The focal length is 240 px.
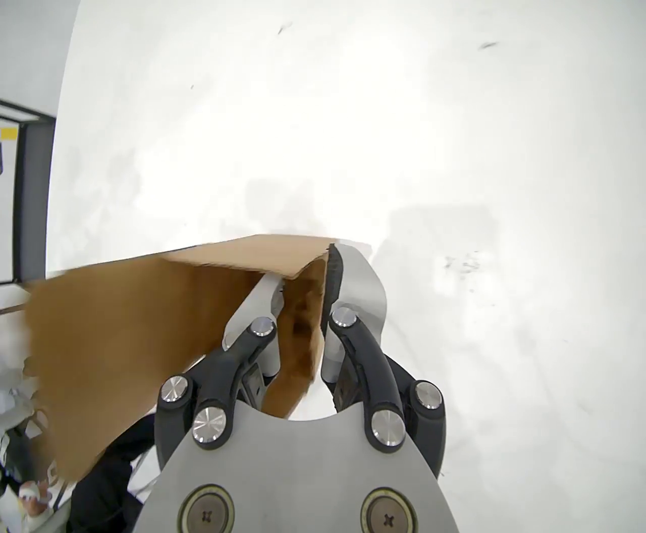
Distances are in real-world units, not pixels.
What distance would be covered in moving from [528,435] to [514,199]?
0.189 metres

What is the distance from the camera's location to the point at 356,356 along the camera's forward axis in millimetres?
76

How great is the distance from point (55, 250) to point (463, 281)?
0.558m

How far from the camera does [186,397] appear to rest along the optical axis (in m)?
0.070

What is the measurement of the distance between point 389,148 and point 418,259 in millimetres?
96

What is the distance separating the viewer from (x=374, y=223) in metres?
0.210

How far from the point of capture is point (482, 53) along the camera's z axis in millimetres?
165

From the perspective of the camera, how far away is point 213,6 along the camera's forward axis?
24.2 cm

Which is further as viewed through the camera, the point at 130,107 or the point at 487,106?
the point at 130,107

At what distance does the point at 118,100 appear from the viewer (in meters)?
0.303

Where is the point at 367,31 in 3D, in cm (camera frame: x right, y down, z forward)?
(5.5, -20.2, 19.3)

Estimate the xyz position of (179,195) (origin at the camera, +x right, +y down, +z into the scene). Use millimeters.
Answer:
(-145, -82, 283)

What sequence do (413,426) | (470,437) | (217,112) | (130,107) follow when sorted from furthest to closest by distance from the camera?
(130,107)
(217,112)
(470,437)
(413,426)

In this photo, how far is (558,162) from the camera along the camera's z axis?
0.157 m

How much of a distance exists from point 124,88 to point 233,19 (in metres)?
0.169

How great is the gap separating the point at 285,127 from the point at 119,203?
24.7 cm

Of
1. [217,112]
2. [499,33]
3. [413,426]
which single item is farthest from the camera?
[217,112]

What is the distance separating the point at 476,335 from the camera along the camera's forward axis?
0.189 meters

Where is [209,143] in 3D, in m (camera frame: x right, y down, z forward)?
(-0.102, -0.133, 0.261)

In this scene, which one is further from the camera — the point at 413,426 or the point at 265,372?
the point at 265,372

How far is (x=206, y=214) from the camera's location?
273 mm

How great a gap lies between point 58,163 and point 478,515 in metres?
0.677

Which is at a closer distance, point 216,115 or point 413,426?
point 413,426
